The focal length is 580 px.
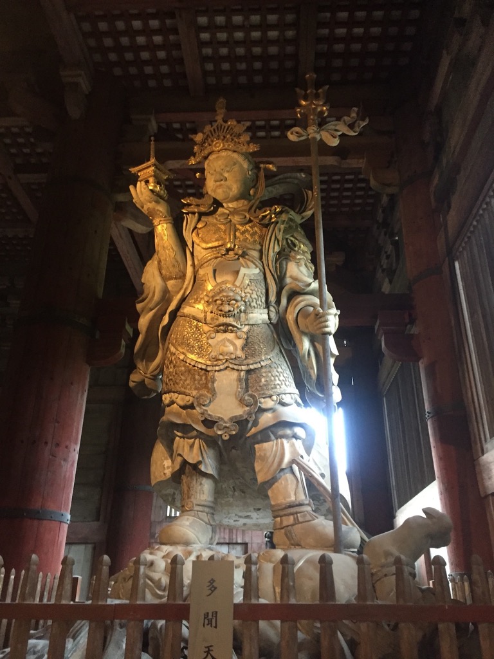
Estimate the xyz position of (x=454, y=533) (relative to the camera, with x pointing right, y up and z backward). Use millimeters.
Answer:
(1168, -1146, -3258)

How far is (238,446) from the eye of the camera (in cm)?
270

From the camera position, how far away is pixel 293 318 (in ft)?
9.44

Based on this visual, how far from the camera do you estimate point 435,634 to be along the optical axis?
186 cm

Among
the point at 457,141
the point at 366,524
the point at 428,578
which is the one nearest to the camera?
the point at 457,141

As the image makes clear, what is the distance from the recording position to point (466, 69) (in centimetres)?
360

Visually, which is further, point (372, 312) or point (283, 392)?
point (372, 312)

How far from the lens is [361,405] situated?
6332 millimetres

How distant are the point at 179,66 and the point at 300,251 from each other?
2447mm

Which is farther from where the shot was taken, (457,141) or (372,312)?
(372,312)

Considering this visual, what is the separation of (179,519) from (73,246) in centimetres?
234

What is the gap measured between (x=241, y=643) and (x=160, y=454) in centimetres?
114

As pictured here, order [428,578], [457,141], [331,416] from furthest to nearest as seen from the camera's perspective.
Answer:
1. [428,578]
2. [457,141]
3. [331,416]

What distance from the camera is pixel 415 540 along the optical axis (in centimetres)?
211

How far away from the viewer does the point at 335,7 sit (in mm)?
4148

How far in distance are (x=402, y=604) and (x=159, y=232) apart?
2.10m

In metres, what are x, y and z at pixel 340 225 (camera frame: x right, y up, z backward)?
(1.00, 1.11, -6.17)

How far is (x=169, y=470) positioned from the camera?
2.70 metres

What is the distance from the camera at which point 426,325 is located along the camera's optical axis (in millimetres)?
3783

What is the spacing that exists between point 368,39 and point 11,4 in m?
2.89

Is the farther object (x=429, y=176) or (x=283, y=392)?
(x=429, y=176)

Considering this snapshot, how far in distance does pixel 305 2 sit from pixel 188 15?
0.84 meters

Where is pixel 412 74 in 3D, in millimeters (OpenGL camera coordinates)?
(1282, 1970, -4480)
